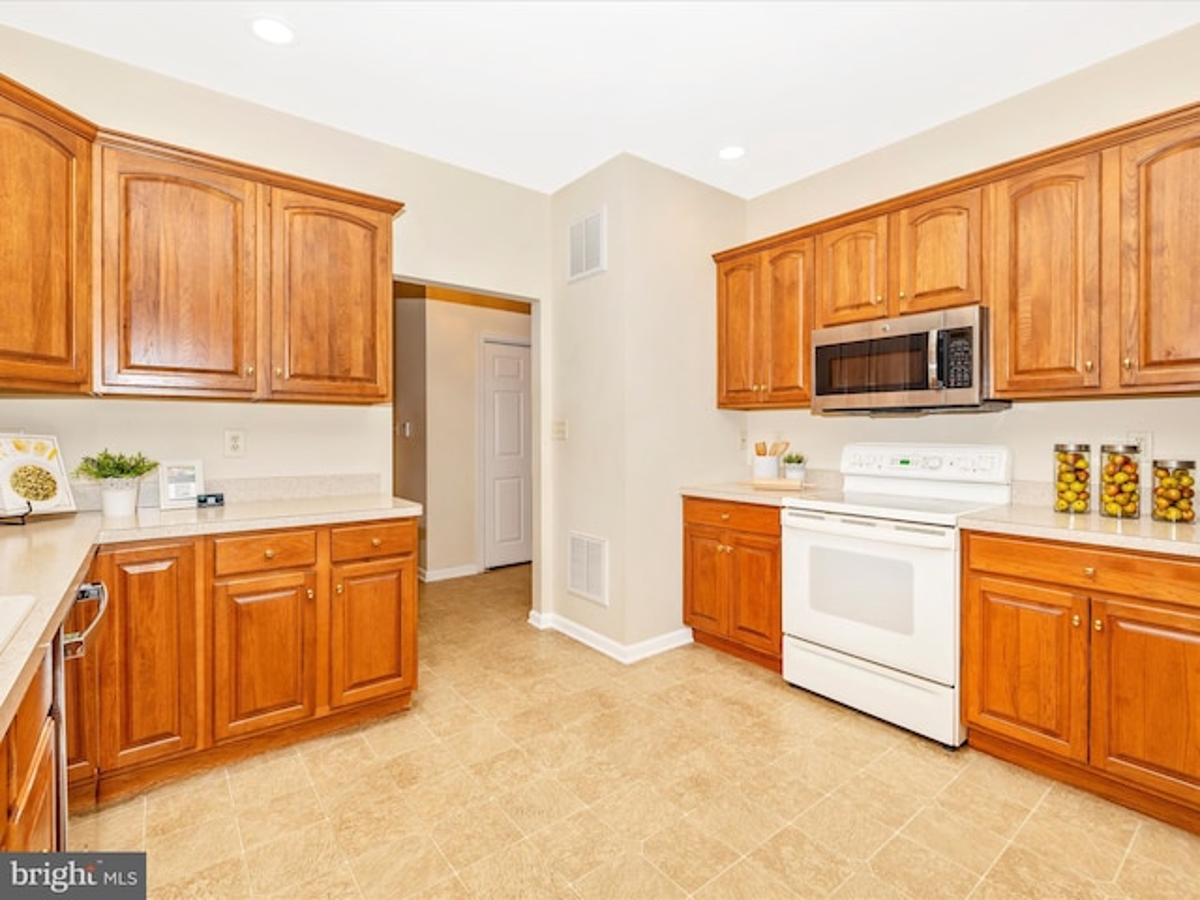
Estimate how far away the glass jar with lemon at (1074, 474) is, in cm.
252.3
